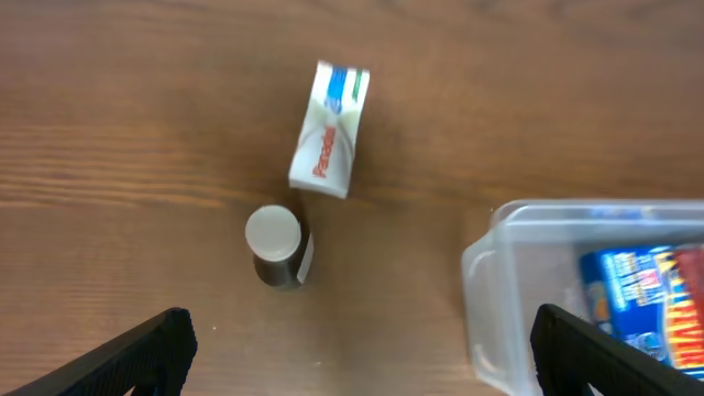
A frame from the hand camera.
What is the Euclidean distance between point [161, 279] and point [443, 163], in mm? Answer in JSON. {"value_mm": 271}
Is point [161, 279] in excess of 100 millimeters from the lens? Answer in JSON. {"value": true}
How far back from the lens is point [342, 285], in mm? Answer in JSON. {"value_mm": 302}
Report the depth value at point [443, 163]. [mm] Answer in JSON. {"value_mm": 345}
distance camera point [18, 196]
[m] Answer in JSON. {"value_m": 0.307}
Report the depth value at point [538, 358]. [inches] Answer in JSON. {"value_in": 3.6}
